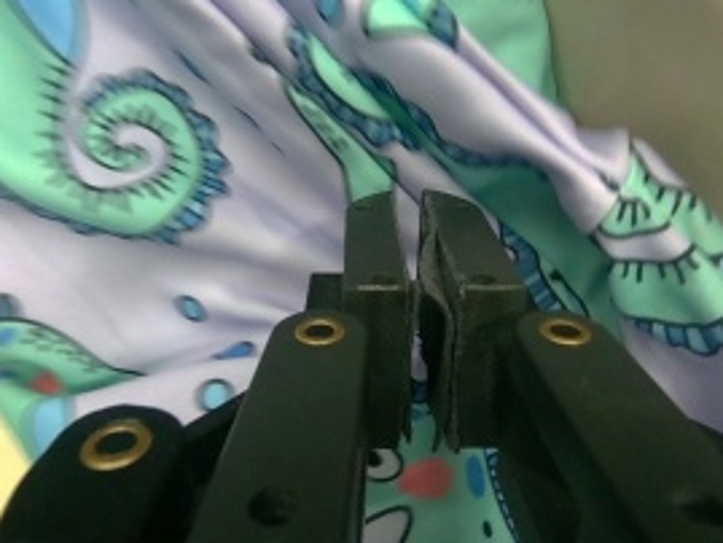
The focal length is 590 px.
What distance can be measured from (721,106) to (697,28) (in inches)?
0.49

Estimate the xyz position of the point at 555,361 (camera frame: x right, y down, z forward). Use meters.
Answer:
(0.024, 0.011, 0.071)

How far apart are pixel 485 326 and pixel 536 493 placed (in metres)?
0.022

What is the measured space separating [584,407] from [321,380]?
0.029 m

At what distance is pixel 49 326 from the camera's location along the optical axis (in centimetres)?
12.6

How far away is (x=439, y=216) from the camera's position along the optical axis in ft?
0.329

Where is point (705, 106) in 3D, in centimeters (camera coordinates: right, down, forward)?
(5.5, -2.7, 9.2)

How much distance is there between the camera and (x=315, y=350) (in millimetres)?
73

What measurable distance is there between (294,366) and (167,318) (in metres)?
0.070

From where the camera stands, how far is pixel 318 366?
70 mm

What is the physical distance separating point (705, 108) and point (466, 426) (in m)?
0.063

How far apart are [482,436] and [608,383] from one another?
0.024 m

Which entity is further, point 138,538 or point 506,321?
point 506,321

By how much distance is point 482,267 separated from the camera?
0.085 metres

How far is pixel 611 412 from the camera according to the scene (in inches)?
2.46

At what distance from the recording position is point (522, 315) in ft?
0.267

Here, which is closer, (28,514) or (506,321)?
(28,514)

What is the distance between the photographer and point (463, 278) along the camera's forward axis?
0.083m

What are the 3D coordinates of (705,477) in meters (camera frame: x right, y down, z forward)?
(0.032, 0.019, 0.054)

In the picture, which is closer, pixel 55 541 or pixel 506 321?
pixel 55 541

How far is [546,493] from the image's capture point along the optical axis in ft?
0.238
